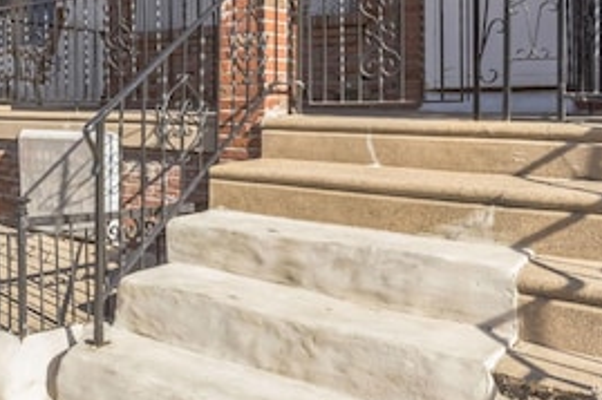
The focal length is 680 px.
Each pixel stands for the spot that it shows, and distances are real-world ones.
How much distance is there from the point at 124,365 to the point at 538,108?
3507mm

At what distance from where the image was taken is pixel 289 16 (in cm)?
403

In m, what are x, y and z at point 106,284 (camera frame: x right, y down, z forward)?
(-0.83, 0.35, 2.87)

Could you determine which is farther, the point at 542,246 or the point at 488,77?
the point at 488,77

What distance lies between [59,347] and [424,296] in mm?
1525

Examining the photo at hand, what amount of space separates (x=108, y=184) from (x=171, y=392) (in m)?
2.28

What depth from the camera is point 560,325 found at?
238 cm

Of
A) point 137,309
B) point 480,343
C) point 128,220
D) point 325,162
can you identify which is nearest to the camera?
point 480,343

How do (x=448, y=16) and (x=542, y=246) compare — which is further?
(x=448, y=16)

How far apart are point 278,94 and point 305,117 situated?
238mm

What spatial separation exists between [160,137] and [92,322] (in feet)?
3.71

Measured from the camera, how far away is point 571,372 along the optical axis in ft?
7.31

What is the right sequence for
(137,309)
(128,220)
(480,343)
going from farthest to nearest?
(128,220) → (137,309) → (480,343)

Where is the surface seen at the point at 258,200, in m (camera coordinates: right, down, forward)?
(-0.22, -0.01, 3.40)

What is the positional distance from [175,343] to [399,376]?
37.3 inches

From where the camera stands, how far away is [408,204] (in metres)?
2.97

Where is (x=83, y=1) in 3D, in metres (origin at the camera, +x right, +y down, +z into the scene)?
(-2.45, -2.24, 7.20)

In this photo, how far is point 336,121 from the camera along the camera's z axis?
11.8 feet

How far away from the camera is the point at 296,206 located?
3.27 m

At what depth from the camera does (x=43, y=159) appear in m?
4.89

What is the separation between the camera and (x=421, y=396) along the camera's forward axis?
227 cm

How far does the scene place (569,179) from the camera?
297 centimetres

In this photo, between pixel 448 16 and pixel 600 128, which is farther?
pixel 448 16
